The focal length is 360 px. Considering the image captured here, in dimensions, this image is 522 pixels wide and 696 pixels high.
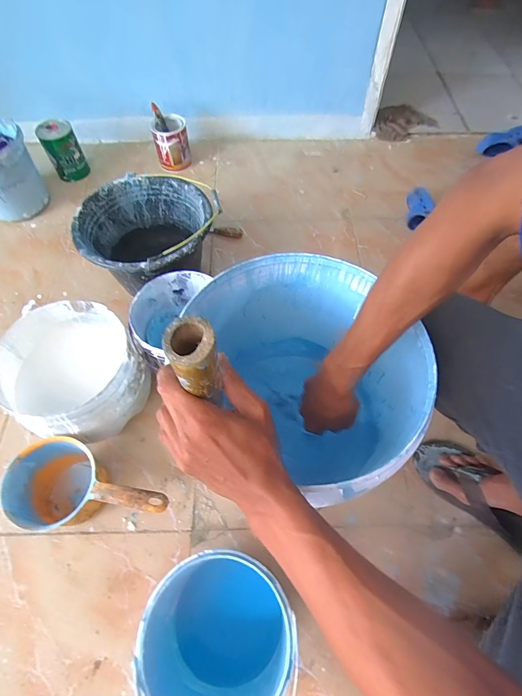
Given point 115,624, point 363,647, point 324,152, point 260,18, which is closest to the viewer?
point 363,647

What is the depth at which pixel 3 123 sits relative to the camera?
0.941 meters

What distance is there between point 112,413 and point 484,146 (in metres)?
1.386

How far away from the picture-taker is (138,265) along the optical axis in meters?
0.718

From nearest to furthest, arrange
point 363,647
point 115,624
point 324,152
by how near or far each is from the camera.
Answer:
point 363,647, point 115,624, point 324,152

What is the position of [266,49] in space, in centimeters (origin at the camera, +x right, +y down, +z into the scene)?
(1.8, -90.1, 108.3)

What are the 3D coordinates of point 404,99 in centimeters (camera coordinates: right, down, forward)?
(52.5, -91.2, 131.4)

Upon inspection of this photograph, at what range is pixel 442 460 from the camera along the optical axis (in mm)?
682

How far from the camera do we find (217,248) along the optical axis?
0.986 m

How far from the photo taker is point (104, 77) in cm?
110.7

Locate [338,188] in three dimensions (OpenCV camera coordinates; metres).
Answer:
(0.239, -0.491, 1.103)

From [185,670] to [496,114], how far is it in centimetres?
176.0

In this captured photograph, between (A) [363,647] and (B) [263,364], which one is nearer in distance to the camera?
(A) [363,647]

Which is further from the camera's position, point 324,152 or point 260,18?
point 324,152

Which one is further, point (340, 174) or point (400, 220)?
point (340, 174)

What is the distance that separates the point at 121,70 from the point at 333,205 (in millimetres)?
771

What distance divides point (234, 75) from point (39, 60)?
1.835 feet

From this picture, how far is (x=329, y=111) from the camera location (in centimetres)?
119.8

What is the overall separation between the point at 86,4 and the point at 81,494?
48.71 inches

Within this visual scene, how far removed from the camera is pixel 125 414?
66.0 cm

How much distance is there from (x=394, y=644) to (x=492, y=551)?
54.4 cm

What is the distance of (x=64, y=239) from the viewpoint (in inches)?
39.66

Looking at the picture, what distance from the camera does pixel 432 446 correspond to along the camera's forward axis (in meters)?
0.710
